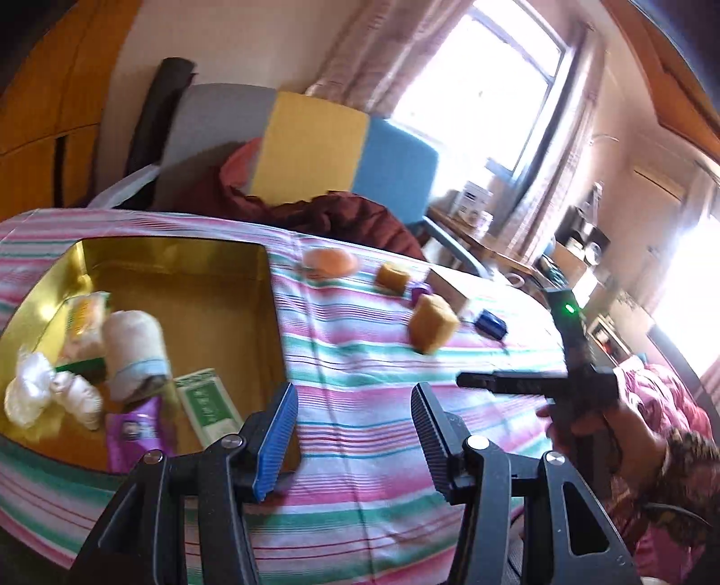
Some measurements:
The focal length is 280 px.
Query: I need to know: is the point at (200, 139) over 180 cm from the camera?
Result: no
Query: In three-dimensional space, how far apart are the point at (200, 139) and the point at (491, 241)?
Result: 153.5 cm
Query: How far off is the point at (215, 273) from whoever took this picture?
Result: 31.9 cm
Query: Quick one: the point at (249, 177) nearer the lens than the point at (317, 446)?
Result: no
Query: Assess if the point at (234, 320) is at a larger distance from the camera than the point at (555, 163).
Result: no
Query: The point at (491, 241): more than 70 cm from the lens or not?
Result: yes
